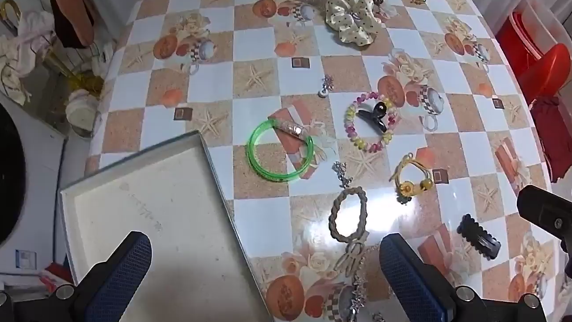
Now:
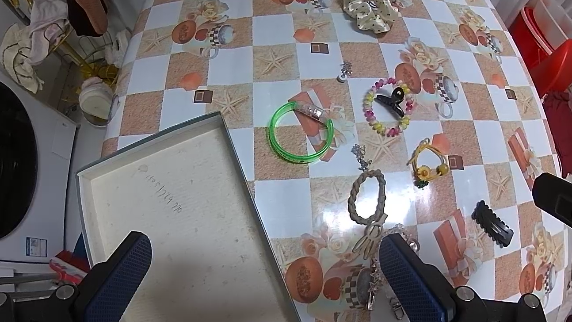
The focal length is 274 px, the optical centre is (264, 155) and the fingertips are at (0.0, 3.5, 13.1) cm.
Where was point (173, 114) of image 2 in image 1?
[154, 132]
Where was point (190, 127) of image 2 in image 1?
[171, 145]
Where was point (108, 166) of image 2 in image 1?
[91, 183]
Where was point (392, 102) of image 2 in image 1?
[374, 117]
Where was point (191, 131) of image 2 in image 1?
[172, 149]
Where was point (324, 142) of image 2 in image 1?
[304, 160]
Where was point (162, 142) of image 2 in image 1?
[143, 160]
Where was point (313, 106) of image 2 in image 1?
[293, 123]
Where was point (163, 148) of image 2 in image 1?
[144, 166]
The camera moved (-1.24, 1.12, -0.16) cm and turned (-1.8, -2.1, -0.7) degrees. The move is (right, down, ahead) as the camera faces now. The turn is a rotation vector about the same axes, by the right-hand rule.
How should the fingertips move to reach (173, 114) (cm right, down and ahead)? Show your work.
In image 1: (154, 132)
Lens distortion: small
Without the rotation = (154, 132) rotated by (1.8, 2.1, 0.7) degrees = (166, 122)
Disparity in y = 122 - 114 = 8 px, too small to triangulate
Depth by eye: about 34.5 cm
Right of the camera: about -11.9 cm
Down from the camera: about -5.4 cm
From the fingertips = (right, down, depth) - fingertips = (-11.9, -5.4, 34.5) - (0.0, 3.5, 13.1) = (-11.9, -8.9, 21.4) cm
If I closed now, would that point be between the fingertips? no
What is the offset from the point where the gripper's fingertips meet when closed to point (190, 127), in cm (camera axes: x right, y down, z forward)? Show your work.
In image 1: (171, 145)
Lens distortion: small
Without the rotation = (171, 145) rotated by (1.8, 2.1, 0.7) degrees = (182, 135)
Disparity in x = 182 - 190 = -8 px, too small to triangulate
Depth by eye: about 30.9 cm
Right of the camera: about -8.5 cm
Down from the camera: about -3.3 cm
From the fingertips = (right, down, depth) - fingertips = (-8.5, -3.3, 30.9) - (0.0, 3.5, 13.1) = (-8.5, -6.8, 17.8) cm
If I closed now, would that point be between the fingertips? no
